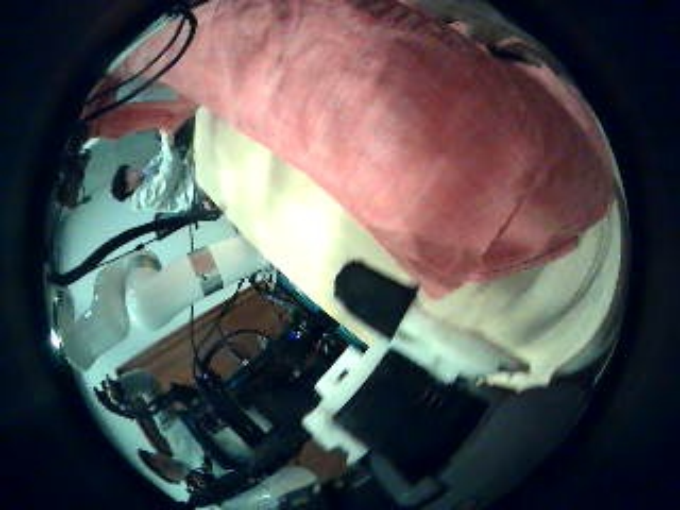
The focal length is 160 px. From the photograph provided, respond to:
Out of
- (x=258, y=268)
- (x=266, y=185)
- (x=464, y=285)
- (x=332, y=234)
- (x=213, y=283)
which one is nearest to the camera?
(x=464, y=285)

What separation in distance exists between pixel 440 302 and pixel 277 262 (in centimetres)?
23.0

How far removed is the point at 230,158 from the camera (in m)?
0.236

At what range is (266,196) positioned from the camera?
0.676 ft

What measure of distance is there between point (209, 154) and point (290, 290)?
411 mm

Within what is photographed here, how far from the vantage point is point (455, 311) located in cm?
11.0

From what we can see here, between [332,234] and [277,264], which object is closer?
[332,234]

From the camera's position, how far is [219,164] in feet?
0.896

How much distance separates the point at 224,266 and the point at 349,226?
0.861 ft

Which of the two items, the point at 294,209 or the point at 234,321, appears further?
the point at 234,321

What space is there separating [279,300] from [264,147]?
0.384 meters

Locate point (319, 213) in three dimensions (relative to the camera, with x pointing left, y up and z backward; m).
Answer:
(0.015, 0.038, -0.161)

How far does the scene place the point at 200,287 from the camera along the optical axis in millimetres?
233

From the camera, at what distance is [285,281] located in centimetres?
36.8

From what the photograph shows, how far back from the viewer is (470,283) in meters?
0.097

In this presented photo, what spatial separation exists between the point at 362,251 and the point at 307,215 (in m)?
0.073

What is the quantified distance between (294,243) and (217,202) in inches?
12.35

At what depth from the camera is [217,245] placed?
0.280 meters

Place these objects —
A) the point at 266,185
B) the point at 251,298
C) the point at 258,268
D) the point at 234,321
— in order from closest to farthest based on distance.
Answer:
the point at 266,185 → the point at 258,268 → the point at 234,321 → the point at 251,298

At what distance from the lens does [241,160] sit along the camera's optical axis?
217 mm

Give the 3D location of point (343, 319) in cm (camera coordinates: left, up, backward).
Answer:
(-1.1, -9.3, -20.5)

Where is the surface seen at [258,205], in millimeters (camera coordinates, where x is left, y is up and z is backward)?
(118, 71, -228)

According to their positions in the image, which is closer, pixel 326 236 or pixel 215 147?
pixel 326 236
